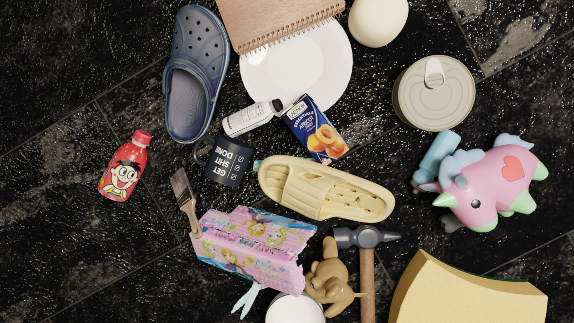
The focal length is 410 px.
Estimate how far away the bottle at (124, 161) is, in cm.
78.5
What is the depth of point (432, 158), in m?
0.74
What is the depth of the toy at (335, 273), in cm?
74.1
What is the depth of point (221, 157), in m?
0.73
